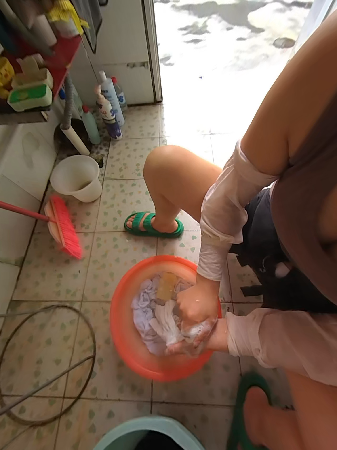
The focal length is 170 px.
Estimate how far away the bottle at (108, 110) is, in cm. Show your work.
Edges: (96, 86), (117, 140)
True span ~ 30.9 cm
Apparent span = sqrt((117 - 96)**2 + (140 - 86)**2) = 58 px
Depth = focal length * true span / apparent span = 170 * 30.9 / 58 = 90.6 cm
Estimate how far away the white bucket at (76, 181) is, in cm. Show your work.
Edges: (49, 180), (99, 180)
True span ~ 24.2 cm
Apparent span = 99 - 49 = 50 px
Depth = focal length * true span / apparent span = 170 * 24.2 / 50 = 82.3 cm
